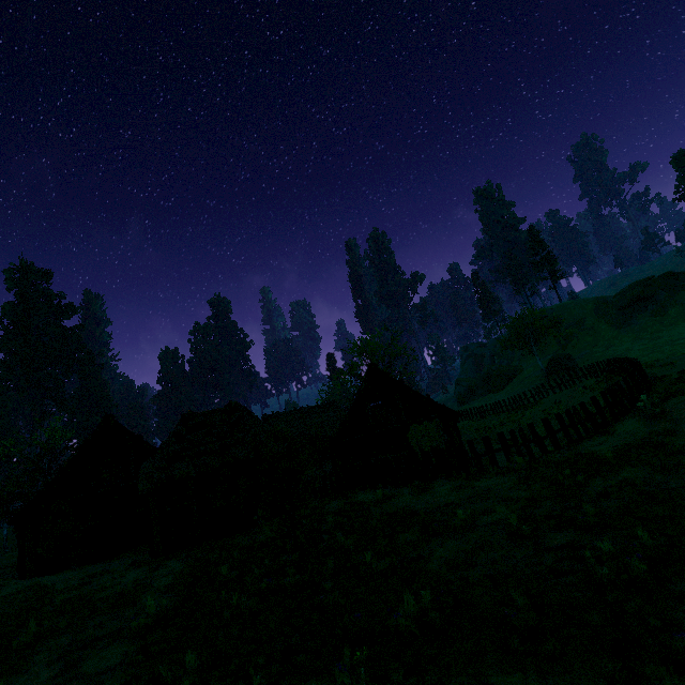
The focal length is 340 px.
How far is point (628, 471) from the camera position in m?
9.03

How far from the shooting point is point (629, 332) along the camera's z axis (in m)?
48.4

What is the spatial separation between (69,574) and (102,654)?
1198cm

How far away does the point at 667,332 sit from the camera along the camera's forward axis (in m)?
43.4

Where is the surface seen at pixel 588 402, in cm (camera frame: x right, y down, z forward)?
(1582, 390, 2206)

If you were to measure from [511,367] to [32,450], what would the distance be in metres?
91.5

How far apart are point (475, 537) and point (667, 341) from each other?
1871 inches

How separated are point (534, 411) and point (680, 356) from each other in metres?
10.5

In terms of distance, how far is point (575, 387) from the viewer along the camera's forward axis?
25.6 m

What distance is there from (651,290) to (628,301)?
2.93 m

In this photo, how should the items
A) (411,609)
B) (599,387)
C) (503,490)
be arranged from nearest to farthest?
1. (411,609)
2. (503,490)
3. (599,387)

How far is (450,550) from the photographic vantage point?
7.44 meters

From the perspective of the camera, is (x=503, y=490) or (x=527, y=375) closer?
(x=503, y=490)

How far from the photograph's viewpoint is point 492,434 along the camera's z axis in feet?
102

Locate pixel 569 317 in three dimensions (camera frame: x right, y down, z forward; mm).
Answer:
(38785, -4289, 58406)

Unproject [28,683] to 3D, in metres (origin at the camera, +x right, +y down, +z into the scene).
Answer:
(-5.79, 6.29, 6.32)

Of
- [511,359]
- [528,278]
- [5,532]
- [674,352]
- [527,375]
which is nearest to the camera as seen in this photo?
[674,352]

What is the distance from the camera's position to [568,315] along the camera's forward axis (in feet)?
193

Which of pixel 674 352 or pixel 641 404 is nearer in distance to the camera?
pixel 641 404

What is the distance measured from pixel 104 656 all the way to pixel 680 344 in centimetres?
5208

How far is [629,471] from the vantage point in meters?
9.02

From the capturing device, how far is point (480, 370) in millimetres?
75188
